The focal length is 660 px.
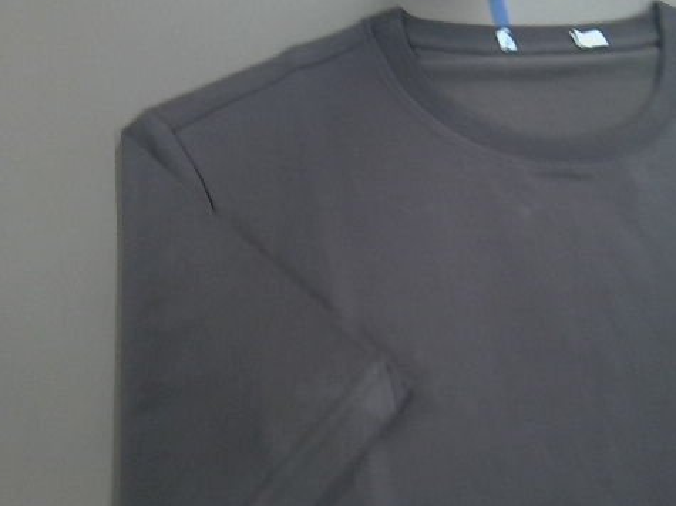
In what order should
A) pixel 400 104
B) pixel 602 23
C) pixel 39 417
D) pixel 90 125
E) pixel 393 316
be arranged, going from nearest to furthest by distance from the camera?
pixel 39 417
pixel 393 316
pixel 90 125
pixel 400 104
pixel 602 23

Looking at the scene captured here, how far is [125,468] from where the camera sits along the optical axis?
0.278 m

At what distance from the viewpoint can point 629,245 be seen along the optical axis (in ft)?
1.144

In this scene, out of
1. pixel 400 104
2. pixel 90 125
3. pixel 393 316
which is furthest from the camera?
pixel 400 104

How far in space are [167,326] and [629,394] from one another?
0.222 metres

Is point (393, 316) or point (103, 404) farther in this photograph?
point (393, 316)

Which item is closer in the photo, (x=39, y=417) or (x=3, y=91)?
(x=39, y=417)

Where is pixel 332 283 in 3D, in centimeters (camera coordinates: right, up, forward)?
(-0.3, -1.5, 32.2)

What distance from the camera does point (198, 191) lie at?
1.092ft

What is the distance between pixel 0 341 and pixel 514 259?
0.802 ft

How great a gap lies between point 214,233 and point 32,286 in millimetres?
85

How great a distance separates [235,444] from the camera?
0.938ft

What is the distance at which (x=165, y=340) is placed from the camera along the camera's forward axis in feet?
0.990

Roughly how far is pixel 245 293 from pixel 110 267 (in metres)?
0.064

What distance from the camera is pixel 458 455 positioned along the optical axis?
292 millimetres

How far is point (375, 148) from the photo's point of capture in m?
0.356

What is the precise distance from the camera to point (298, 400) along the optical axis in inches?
11.65

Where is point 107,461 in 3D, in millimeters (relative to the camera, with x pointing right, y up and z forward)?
(-97, -87, 279)

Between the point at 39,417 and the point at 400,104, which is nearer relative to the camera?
the point at 39,417

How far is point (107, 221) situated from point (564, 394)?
23.4 cm

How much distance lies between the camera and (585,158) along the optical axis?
0.368 meters

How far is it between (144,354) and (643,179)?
281mm

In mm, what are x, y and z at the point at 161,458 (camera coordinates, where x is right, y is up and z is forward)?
(-75, -87, 281)
